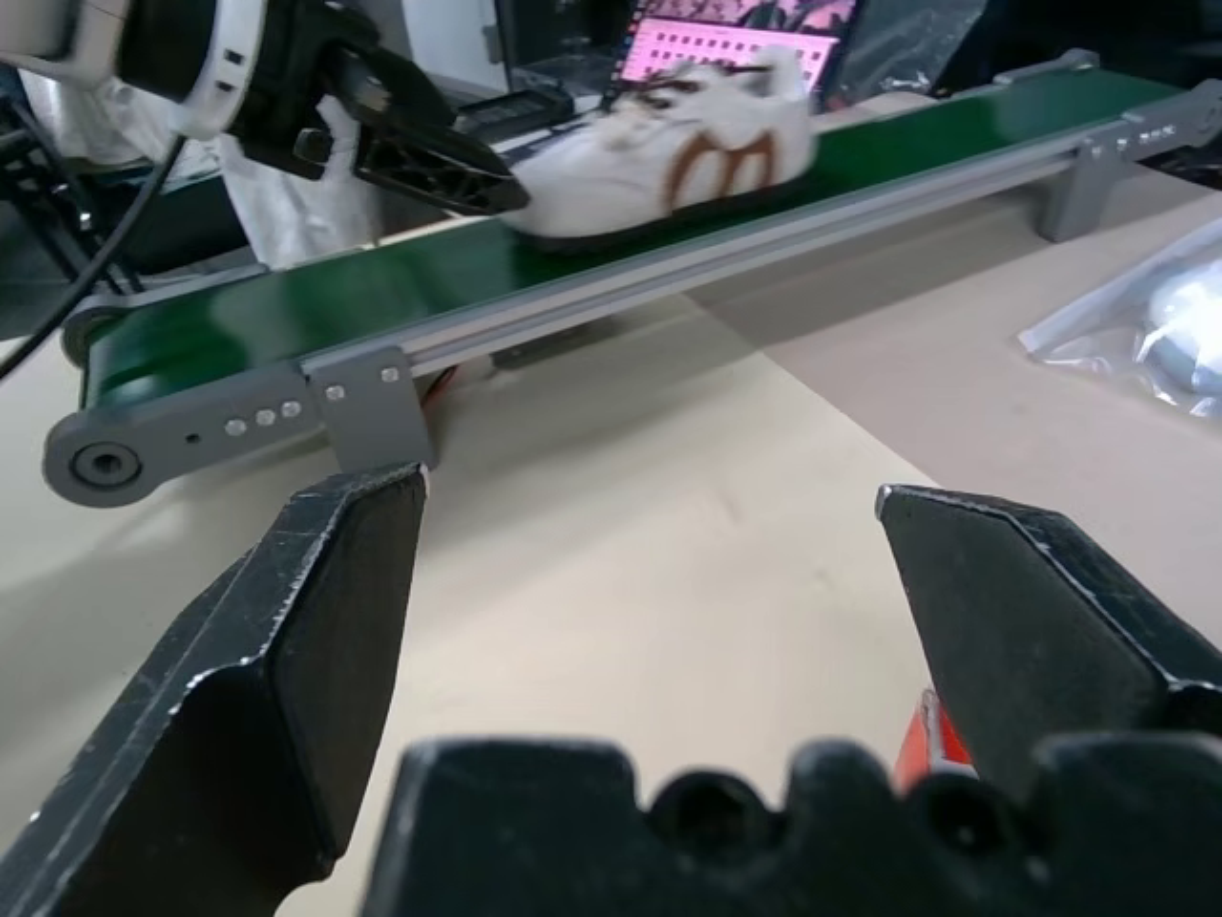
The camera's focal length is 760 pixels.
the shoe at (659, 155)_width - 6 cm
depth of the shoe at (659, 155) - 33 cm
